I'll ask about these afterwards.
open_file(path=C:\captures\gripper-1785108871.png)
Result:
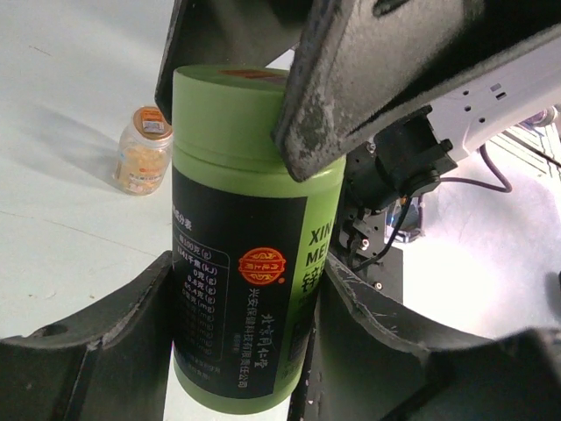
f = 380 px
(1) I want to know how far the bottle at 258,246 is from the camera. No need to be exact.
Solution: It's roughly 98 mm from the lens.
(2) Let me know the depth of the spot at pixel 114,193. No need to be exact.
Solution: Its depth is about 381 mm.
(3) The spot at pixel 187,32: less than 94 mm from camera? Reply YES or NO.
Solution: NO
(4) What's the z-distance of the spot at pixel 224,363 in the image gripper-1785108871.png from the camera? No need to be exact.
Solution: 115 mm from the camera.
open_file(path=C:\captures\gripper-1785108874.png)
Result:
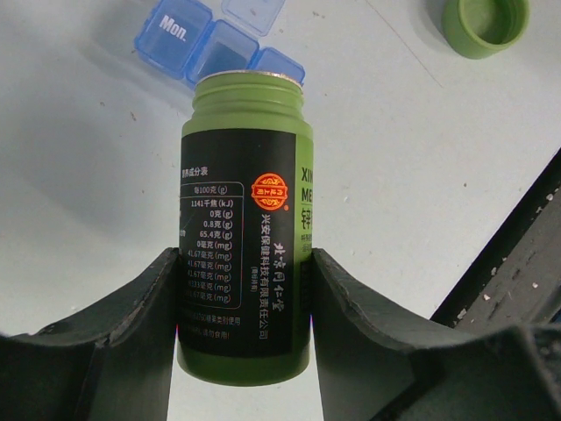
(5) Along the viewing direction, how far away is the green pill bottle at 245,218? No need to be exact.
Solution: 119 mm or so.
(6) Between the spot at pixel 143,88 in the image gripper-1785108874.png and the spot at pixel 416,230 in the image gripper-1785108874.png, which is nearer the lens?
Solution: It looks like the spot at pixel 143,88 in the image gripper-1785108874.png is nearer.
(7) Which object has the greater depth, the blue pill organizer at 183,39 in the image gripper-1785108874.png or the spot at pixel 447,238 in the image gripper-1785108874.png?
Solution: the spot at pixel 447,238 in the image gripper-1785108874.png
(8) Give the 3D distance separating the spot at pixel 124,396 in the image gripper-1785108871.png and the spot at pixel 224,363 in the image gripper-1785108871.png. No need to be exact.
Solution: That's roughly 42 mm.
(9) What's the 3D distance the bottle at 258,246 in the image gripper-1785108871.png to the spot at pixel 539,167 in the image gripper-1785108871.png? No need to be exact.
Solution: 950 mm
